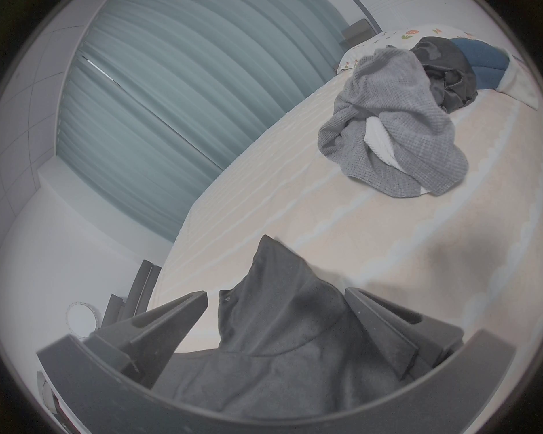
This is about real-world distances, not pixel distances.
Going straight from the spot at column 323, row 168 to the spot at column 356, row 256 covers 167 mm.
From the look of it, the spot at column 233, row 256 is 291 mm from the camera.
Seen from the camera, the spot at column 256, row 172 lies at a depth of 486 mm.
From the camera's viewpoint, the closer of the spot at column 356, row 256 and the spot at column 174, row 131 is the spot at column 356, row 256.
